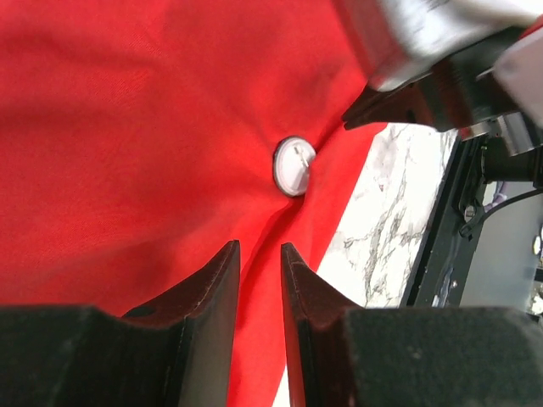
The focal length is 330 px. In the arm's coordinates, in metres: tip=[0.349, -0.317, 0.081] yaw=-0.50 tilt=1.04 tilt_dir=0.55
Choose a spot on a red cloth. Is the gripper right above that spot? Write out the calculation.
Red cloth: pixel (148, 112)
Where the gripper would land: (202, 238)
Offset right in the image ≈ -0.037 m
Offset up in the image ≈ 0.063 m
Image right, in the arm's axes = (cos(yaw), sin(yaw)) = (cos(-0.50), sin(-0.50)) = (0.878, -0.479)
Image up, in the arm's axes = (-sin(yaw), cos(yaw)) = (0.479, 0.878)
Move = offset right * image right + offset up * image up = -0.037 * (0.878, -0.479) + 0.063 * (0.479, 0.878) = (-0.002, 0.073) m
Target = tip + move = (0.349, -0.317) + (-0.002, 0.073) = (0.347, -0.244) m
Length of the move = sqrt((-0.002)^2 + 0.073^2) = 0.073 m
Lined up (within 0.02 m)? 0.073 >= 0.02, so no
